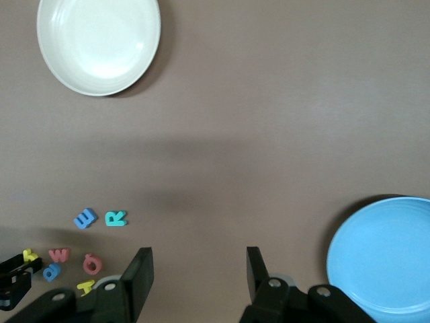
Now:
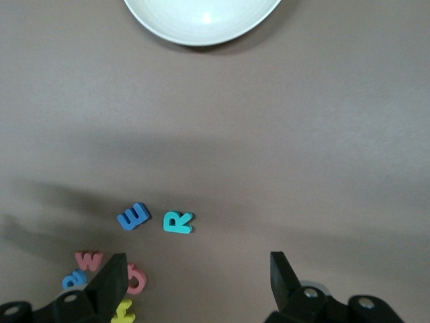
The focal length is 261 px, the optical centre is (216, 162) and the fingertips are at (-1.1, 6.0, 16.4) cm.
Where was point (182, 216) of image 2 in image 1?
[117, 214]
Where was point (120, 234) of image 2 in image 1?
[77, 232]
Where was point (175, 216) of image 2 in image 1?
[112, 214]
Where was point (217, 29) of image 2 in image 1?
[121, 80]
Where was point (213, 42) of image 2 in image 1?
[120, 90]
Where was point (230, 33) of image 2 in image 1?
[128, 82]
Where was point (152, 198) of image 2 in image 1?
[95, 203]
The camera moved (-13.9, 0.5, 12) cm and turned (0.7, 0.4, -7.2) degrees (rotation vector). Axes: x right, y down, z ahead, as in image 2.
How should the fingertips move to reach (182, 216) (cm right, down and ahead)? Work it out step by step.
In image 1: (117, 214)
Lens distortion: small
Without the rotation = (117, 214) rotated by (-0.7, -0.4, 7.2) degrees = (109, 204)
Shift in x = 109 - 182 = -73 px
Pixels from centre = 109 - 216 = -107 px
Depth = (focal length · move right - pixels from centre · move ahead) / shift = (261 · (-13.9) - (-107) · 12) / (-73) = (-3627.9 - (-1284)) / (-73) = -2343.9 / (-73) = 32.1 cm
Right of the camera = (x - centre x) · depth / focal length = (182 - 216) · 32.1 / 261 = -4.2 cm
Down from the camera = (y - centre y) · depth / focal length = (216 - 162) · 32.1 / 261 = 6.6 cm
Offset = (right, down, depth) - fingertips = (-4.2, 6.6, 32.1) - (-1.1, 6.0, 16.4) = (-3.1, 0.6, 15.7) cm
Would closing now pinch that exact spot? no
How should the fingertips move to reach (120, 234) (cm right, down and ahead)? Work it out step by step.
In image 1: (77, 232)
Lens distortion: small
Without the rotation = (77, 232) rotated by (-0.7, -0.4, 7.2) degrees = (66, 217)
Shift in x = 66 - 120 = -54 px
Pixels from centre = 66 - 216 = -150 px
Depth = (focal length · move right - pixels from centre · move ahead) / shift = (261 · (-13.9) - (-150) · 12) / (-54) = (-3627.9 - (-1800)) / (-54) = -1827.9 / (-54) = 33.9 cm
Right of the camera = (x - centre x) · depth / focal length = (120 - 216) · 33.9 / 261 = -12.5 cm
Down from the camera = (y - centre y) · depth / focal length = (234 - 162) · 33.9 / 261 = 9.4 cm
Offset = (right, down, depth) - fingertips = (-12.5, 9.4, 33.9) - (-1.1, 6.0, 16.4) = (-11.4, 3.4, 17.5) cm
Would closing now pinch that exact spot? no
